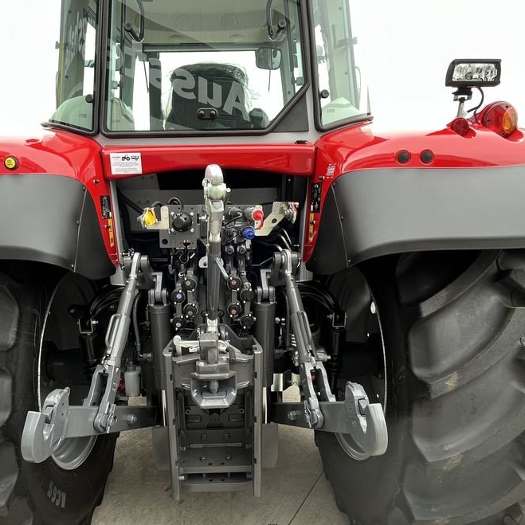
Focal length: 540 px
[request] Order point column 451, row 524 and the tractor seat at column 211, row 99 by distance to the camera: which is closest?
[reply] point column 451, row 524
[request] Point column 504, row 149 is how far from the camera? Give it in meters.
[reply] 1.541
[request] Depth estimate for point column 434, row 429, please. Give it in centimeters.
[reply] 150.6
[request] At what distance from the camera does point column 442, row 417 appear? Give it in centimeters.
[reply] 149.7
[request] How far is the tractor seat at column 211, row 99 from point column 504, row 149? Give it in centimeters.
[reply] 105.3
